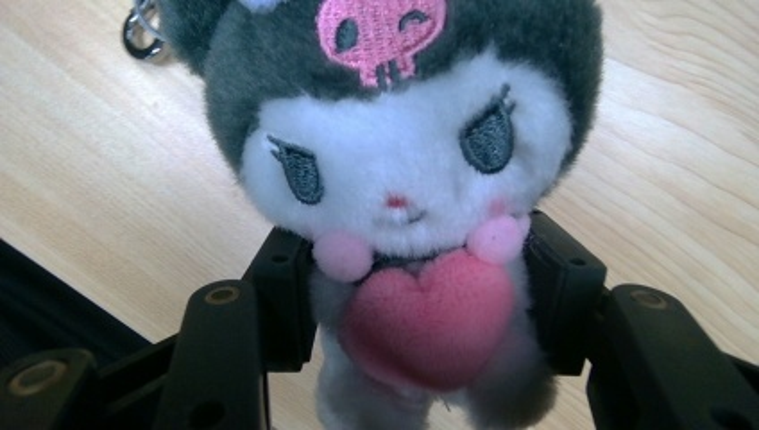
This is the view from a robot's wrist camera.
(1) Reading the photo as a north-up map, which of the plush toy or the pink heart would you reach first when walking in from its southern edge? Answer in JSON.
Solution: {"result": "the pink heart"}
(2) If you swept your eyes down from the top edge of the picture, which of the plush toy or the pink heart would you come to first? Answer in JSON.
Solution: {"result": "the plush toy"}
